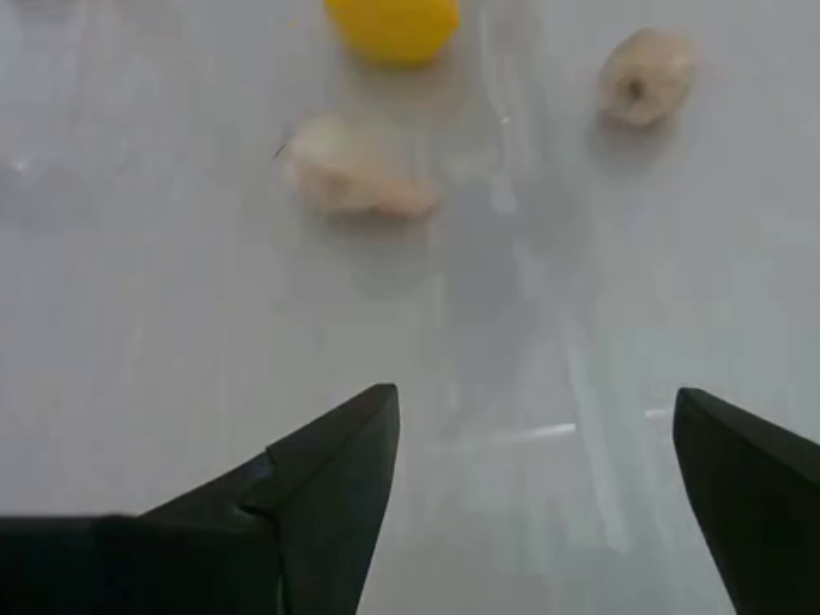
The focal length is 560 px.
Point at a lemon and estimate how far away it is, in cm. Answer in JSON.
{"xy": [397, 31], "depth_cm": 26.3}
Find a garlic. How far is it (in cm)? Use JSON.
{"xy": [648, 74], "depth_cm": 24.1}
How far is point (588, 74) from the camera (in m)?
0.287
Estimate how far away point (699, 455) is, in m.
0.096
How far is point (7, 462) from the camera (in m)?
0.207
